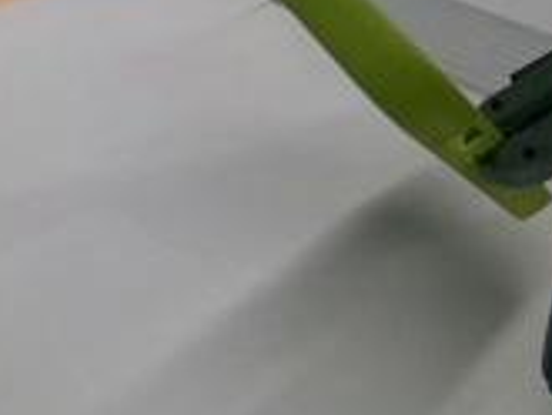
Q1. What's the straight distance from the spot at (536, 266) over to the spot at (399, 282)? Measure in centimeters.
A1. approx 5.5 cm

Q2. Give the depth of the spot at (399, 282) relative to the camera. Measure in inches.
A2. That's 11.1 in.

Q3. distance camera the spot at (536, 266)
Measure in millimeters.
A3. Maybe 297 mm.

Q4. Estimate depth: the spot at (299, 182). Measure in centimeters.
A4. Looks like 32.2 cm.

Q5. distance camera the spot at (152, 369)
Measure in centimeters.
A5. It's roughly 23.3 cm from the lens.

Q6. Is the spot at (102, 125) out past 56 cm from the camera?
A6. no

